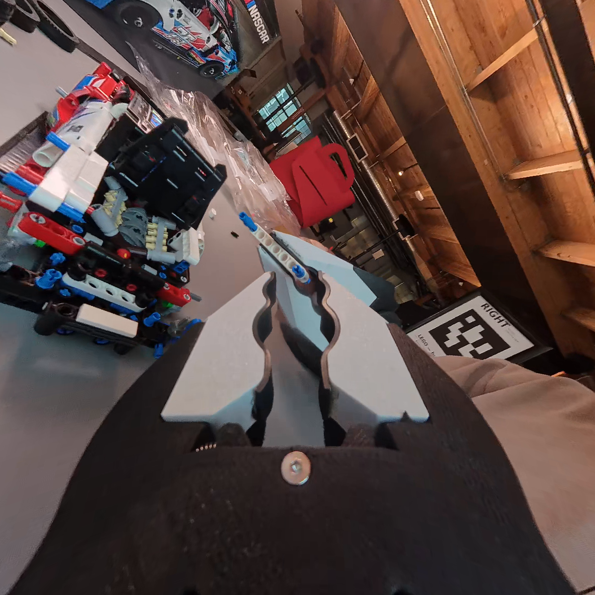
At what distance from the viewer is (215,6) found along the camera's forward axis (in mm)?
437

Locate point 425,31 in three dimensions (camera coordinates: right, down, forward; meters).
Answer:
(1.529, -3.171, 2.972)

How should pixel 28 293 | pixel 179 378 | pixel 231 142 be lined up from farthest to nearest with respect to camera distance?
pixel 231 142 → pixel 28 293 → pixel 179 378

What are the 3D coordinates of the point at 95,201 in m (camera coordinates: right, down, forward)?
(-0.127, -0.060, 0.157)

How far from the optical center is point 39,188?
3.86 inches

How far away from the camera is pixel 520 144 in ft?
10.507

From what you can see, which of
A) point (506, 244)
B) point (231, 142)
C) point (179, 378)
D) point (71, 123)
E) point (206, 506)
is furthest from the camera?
point (506, 244)

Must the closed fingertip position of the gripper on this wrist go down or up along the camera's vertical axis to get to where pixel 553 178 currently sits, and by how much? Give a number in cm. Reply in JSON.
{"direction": "up", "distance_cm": 145.1}

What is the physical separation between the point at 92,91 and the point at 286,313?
0.719 ft

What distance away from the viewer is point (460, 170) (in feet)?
11.775

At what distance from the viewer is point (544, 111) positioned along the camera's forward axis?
8.971 feet

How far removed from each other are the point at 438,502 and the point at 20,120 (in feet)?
0.966

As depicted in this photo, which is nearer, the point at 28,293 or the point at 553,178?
the point at 28,293

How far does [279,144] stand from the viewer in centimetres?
260.4

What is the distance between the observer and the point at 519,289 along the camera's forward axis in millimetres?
3963

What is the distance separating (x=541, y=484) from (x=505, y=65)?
14.195ft

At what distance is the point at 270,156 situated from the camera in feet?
8.577

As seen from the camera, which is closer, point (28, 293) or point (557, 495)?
point (28, 293)

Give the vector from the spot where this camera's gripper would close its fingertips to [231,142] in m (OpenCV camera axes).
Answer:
(-0.136, -0.302, 0.356)

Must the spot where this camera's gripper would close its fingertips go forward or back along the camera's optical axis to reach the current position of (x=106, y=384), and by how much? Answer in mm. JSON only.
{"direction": "back", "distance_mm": 28}

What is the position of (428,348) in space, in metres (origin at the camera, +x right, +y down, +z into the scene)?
(0.424, 0.166, 0.811)

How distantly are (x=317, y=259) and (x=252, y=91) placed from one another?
19.510 ft

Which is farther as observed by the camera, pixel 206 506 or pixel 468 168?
pixel 468 168

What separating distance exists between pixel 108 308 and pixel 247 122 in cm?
150.4

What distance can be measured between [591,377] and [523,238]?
8.360ft

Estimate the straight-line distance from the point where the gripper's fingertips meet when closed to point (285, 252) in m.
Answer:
0.016

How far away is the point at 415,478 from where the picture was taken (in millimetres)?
49
